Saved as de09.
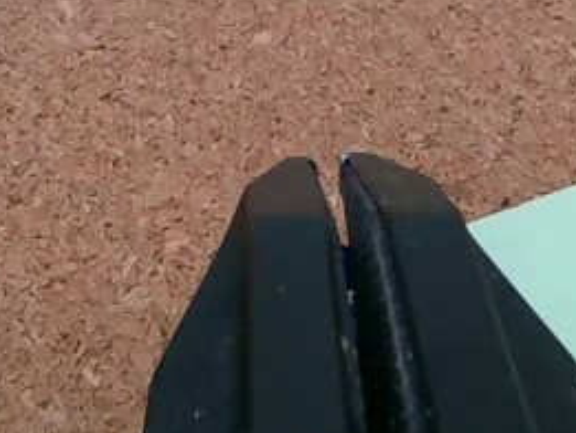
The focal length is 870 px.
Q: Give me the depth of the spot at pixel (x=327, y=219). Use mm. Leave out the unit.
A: 82
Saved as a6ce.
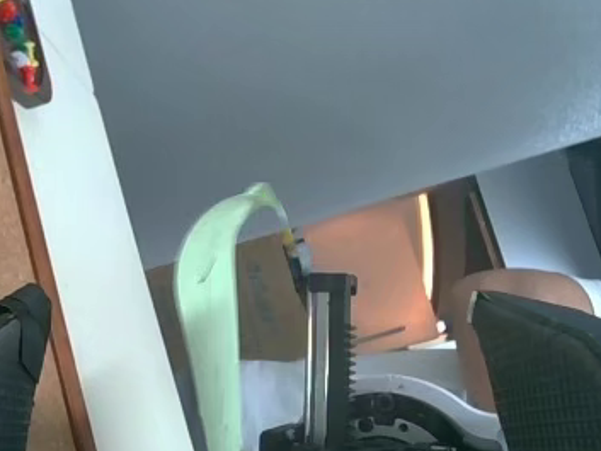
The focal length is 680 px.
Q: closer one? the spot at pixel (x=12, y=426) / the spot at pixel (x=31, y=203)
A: spot at pixel (x=12, y=426)
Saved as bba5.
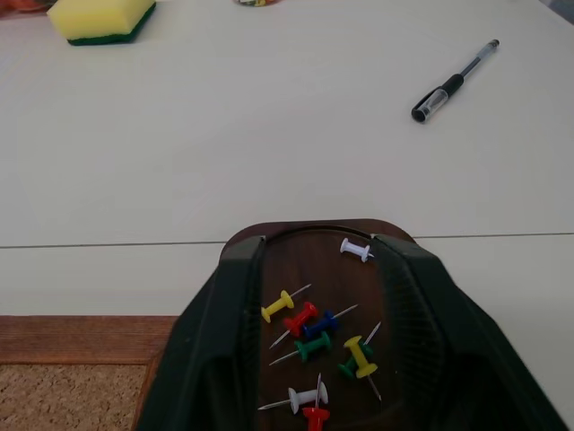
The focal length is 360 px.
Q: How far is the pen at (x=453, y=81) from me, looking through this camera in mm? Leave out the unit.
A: 277
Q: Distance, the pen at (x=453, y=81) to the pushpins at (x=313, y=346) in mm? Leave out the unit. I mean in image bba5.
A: 240
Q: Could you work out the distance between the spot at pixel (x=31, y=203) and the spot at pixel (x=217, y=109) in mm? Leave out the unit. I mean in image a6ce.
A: 548
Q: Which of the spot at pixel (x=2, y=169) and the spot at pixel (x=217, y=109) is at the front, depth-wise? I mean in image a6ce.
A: spot at pixel (x=2, y=169)
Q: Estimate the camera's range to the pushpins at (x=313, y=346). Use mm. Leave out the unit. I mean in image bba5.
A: 149
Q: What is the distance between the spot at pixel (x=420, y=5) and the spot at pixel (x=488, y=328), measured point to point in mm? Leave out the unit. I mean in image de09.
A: 91
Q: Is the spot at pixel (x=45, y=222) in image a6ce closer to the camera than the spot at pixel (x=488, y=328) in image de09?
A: No.
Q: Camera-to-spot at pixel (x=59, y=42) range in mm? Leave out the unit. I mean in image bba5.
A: 369
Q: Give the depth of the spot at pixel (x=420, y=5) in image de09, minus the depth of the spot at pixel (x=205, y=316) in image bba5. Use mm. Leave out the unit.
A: 86
